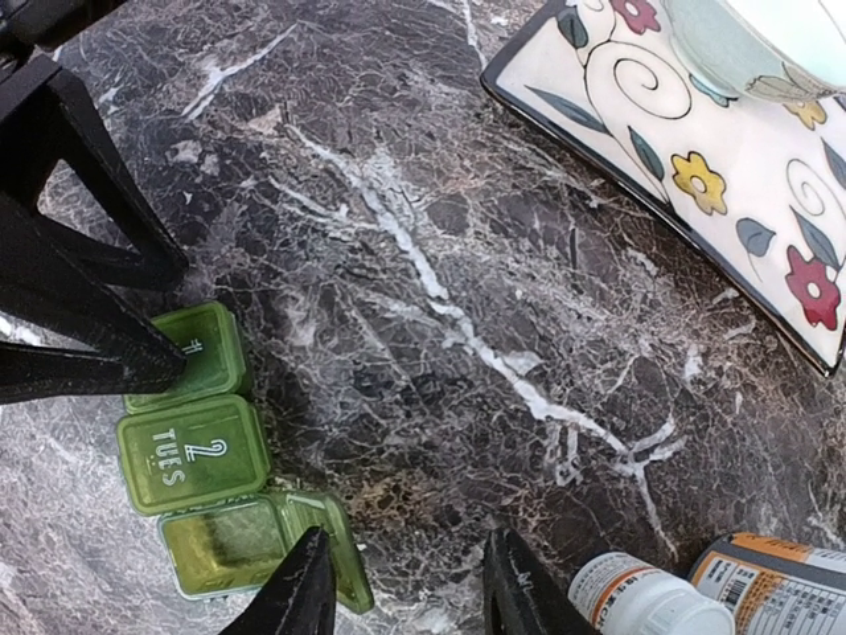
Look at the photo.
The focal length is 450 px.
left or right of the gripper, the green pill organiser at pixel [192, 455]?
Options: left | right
left
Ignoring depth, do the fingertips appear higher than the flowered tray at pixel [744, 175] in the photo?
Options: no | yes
no
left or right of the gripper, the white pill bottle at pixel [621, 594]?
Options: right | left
right
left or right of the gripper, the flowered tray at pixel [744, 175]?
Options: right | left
right
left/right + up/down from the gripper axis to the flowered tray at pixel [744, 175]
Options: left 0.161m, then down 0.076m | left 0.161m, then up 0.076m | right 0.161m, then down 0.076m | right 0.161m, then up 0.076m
right 0.161m, then up 0.076m
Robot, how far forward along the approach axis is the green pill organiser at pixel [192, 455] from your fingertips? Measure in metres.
0.020m
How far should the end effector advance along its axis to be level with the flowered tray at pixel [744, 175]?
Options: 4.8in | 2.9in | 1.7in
4.8in
